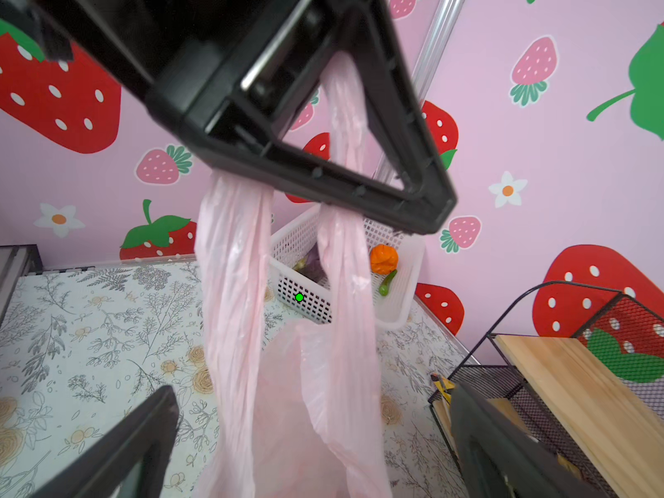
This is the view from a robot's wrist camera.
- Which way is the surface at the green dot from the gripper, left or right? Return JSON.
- {"result": "left"}
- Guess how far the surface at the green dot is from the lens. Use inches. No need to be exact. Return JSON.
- {"result_in": 19}
